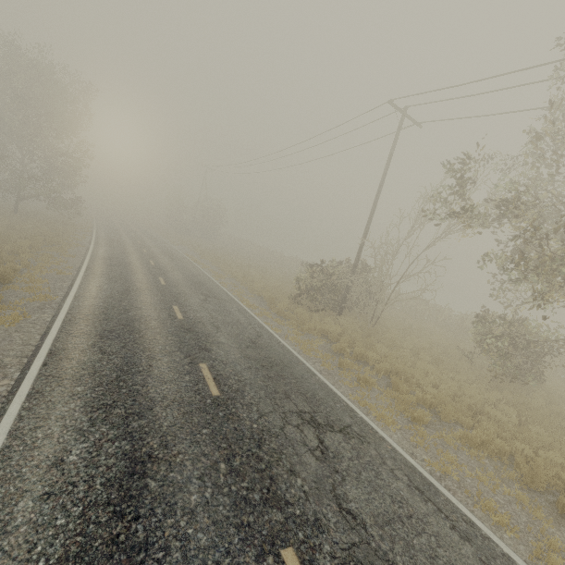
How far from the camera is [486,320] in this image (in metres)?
12.8

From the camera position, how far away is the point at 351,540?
414 cm

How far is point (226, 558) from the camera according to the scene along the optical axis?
3.54 m

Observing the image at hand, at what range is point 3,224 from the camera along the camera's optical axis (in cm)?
2182

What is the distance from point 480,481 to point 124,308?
38.0 ft

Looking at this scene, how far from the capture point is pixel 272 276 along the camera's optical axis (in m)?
25.5

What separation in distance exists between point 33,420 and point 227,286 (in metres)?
14.8

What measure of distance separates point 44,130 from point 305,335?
91.3ft

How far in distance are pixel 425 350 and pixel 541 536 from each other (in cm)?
1011

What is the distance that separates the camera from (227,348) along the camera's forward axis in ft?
31.1

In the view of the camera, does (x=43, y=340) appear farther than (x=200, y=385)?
Yes

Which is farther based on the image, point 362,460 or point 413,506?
point 362,460

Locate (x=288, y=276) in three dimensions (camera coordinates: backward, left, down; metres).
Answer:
(-30.06, -0.65, -0.62)

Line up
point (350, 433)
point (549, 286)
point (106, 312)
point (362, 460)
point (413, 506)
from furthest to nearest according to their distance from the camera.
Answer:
point (106, 312) > point (549, 286) > point (350, 433) > point (362, 460) > point (413, 506)

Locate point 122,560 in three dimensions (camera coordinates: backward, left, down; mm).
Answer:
(-3308, 1820, 3169)

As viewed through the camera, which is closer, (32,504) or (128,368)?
(32,504)

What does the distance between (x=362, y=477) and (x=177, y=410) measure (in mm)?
3794

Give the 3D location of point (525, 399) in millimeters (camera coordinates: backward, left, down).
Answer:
(-11745, -9666, 4647)

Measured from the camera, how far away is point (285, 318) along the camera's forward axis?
15.3 meters

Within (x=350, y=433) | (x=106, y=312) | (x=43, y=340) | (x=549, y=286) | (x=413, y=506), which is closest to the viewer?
(x=413, y=506)

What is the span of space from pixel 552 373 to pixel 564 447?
33.9 ft

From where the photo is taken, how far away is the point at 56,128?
2550cm

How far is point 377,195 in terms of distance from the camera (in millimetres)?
16792
